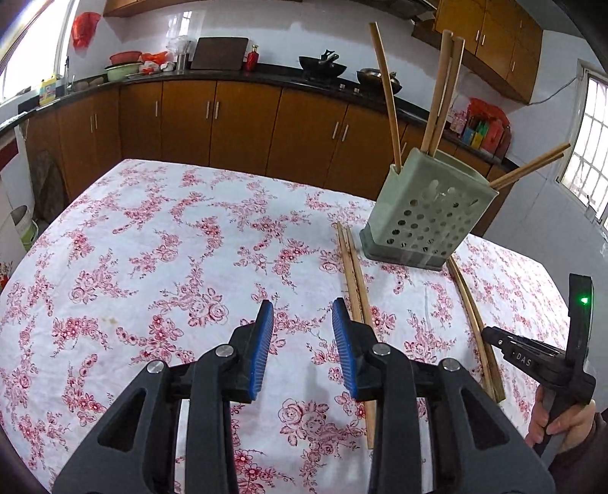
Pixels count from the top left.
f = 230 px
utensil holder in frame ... yes
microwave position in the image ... not in view
